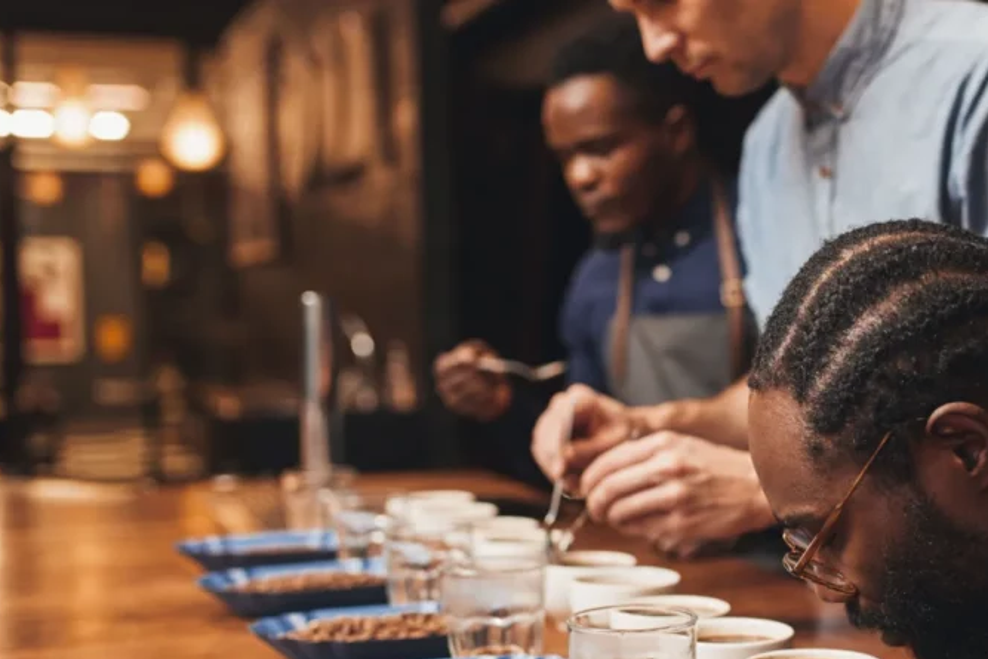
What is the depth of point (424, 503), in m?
2.618
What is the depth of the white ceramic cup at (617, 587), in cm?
176.5
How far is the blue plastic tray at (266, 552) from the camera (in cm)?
247.7
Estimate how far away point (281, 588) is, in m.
2.020
